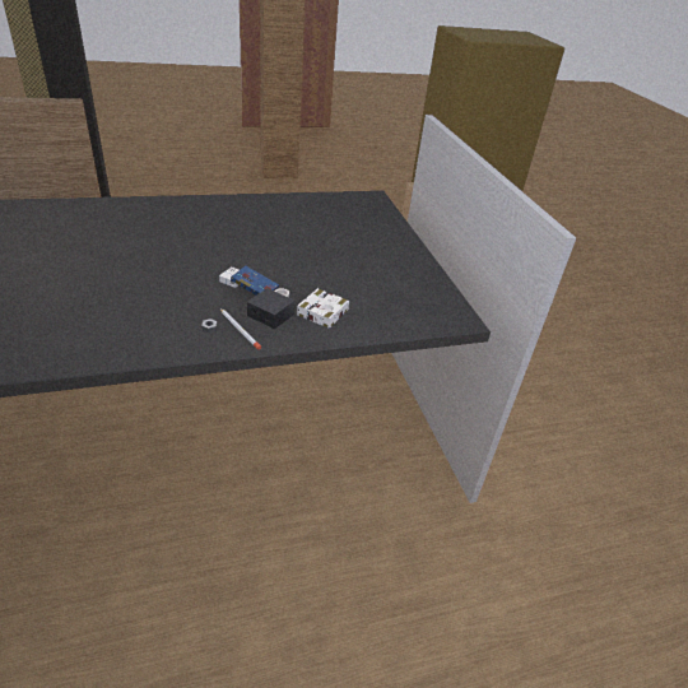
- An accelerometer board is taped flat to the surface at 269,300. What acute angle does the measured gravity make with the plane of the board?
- 90°.
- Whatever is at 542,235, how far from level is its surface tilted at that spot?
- 90°.
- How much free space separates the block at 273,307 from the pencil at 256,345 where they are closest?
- 3.1 cm.
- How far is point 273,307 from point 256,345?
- 9.5 cm.
